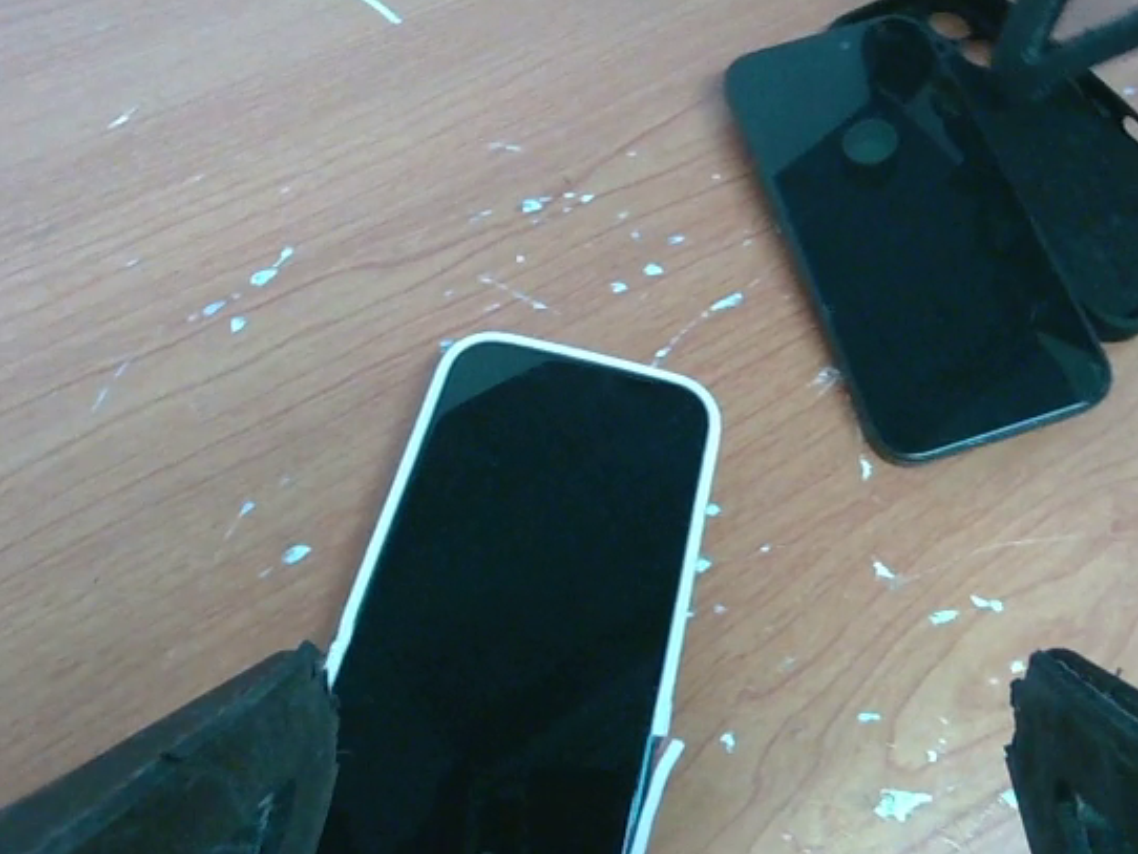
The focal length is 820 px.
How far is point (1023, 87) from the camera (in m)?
0.277
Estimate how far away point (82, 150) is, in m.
0.250
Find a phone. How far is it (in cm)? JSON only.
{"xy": [507, 651], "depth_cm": 18.5}
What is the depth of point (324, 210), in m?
0.248
